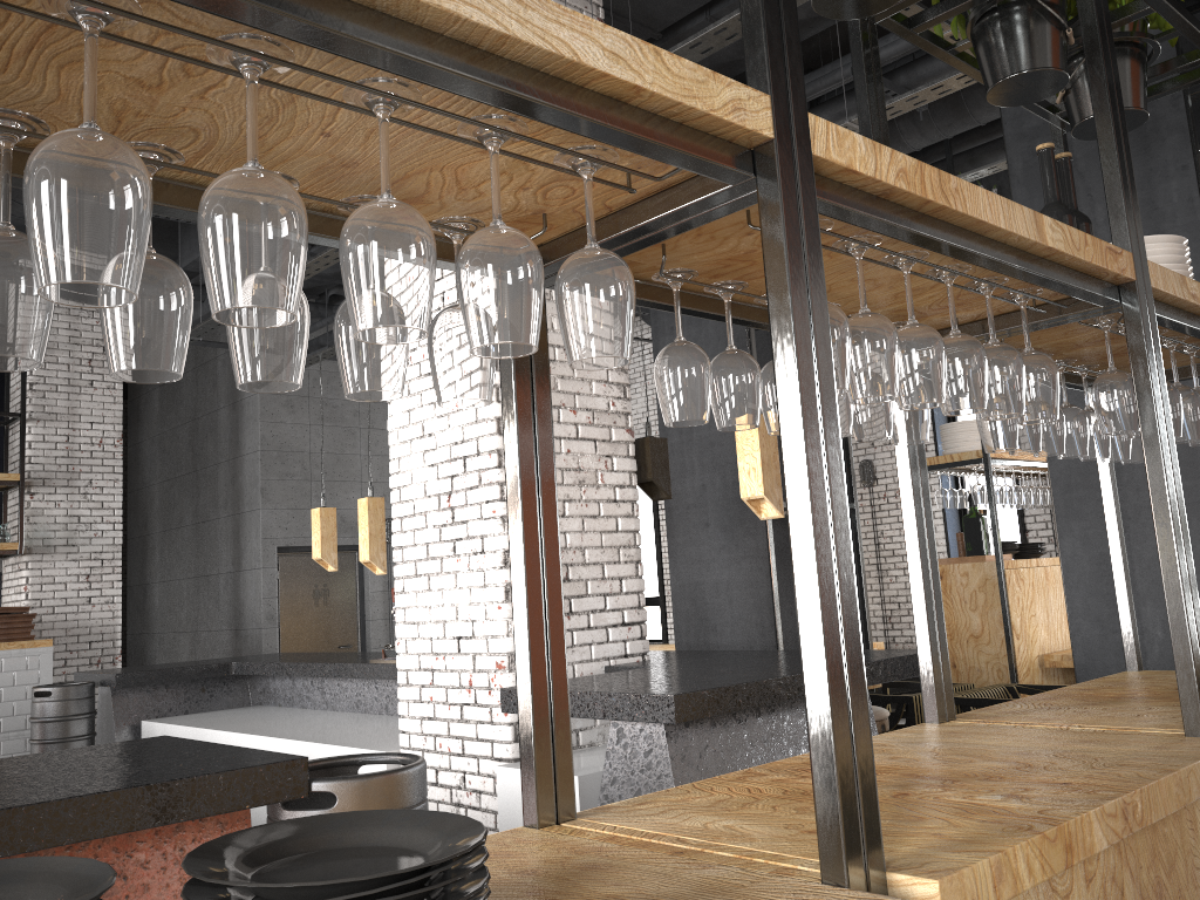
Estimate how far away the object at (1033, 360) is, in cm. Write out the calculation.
Edges: (1028, 294), (1043, 423)
True span ≈ 26.2 cm
Apparent span = √((1043 - 1028)² + (423 - 294)²) = 130 px
Focal length ≈ 1040 px
Depth = focal length · true span / apparent span = 1040 · 26.2 / 130 = 209.6 cm
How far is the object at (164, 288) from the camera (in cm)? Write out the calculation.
Edges: (165, 146), (139, 384)
True span ≈ 27.8 cm
Apparent span = √((165 - 139)² + (384 - 146)²) = 239 px
Depth = focal length · true span / apparent span = 1040 · 27.8 / 239 = 121.0 cm
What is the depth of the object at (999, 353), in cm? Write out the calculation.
Edges: (990, 282), (996, 420)
True span ≈ 26.6 cm
Apparent span = √((996 - 990)² + (420 - 282)²) = 138 px
Depth = focal length · true span / apparent span = 1040 · 26.6 / 138 = 200.5 cm
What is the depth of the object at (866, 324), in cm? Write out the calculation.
Edges: (865, 242), (875, 404)
True span ≈ 26.6 cm
Apparent span = √((875 - 865)² + (404 - 242)²) = 162 px
Depth = focal length · true span / apparent span = 1040 · 26.6 / 162 = 170.8 cm
